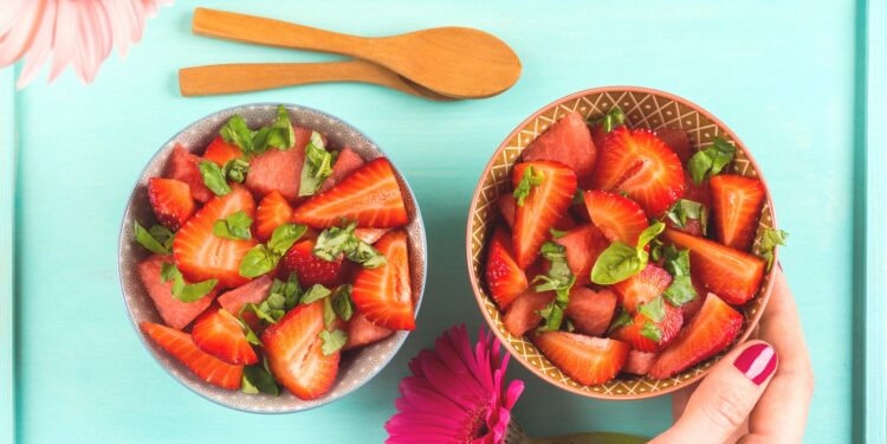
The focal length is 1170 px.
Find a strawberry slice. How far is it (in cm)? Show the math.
Position in the image: (358, 200)
Opposite edges: (293, 216), (400, 190)
Size in pixels = √((400 − 293)² + (216 − 190)²) = 110 px
Actual size ≈ 4.5 cm
Depth = focal length × actual size / size in pixels = 1170 × 4.5 / 110 = 47.9 cm
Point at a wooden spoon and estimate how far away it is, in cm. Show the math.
Position in the image: (395, 53)
Opposite edges: (194, 20), (518, 72)
Size in pixels = √((518 − 194)² + (72 − 20)²) = 328 px
Actual size ≈ 15.2 cm
Depth = focal length × actual size / size in pixels = 1170 × 15.2 / 328 = 54.2 cm
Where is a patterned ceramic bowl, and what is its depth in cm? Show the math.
Position in the image: (499, 181)
Opposite edges: (551, 383), (643, 89)
Size in pixels = √((643 − 551)² + (383 − 89)²) = 308 px
Actual size ≈ 12.7 cm
Depth = focal length × actual size / size in pixels = 1170 × 12.7 / 308 = 48.2 cm
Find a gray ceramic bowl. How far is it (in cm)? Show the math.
Position in the image: (147, 311)
Opposite edges: (185, 129), (341, 397)
Size in pixels = √((341 − 185)² + (397 − 129)²) = 310 px
Actual size ≈ 13.0 cm
Depth = focal length × actual size / size in pixels = 1170 × 13.0 / 310 = 49.1 cm
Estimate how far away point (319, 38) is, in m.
0.545
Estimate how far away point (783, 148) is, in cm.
56.1
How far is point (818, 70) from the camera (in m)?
0.565
